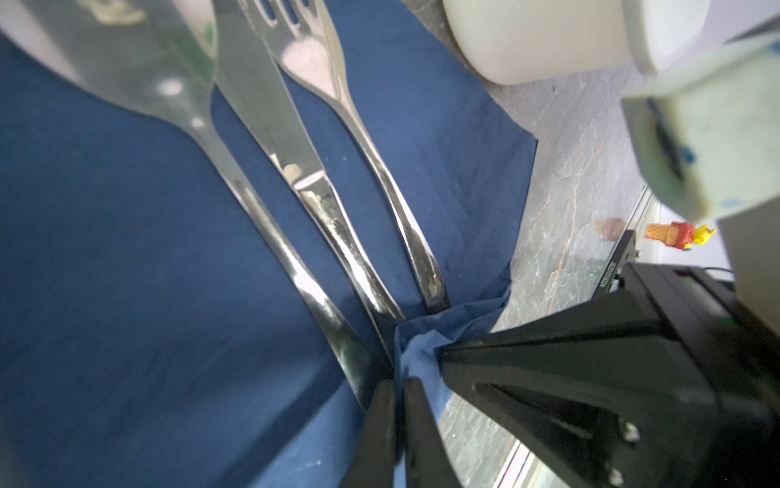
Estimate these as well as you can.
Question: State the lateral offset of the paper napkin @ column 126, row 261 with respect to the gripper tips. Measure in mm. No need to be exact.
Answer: 60 millimetres left

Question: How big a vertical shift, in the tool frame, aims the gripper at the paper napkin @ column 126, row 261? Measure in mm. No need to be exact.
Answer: 56 millimetres up

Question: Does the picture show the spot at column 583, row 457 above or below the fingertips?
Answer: Below

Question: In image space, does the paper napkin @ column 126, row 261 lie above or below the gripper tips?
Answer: Above

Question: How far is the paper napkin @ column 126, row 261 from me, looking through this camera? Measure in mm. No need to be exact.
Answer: Roughly 61 millimetres

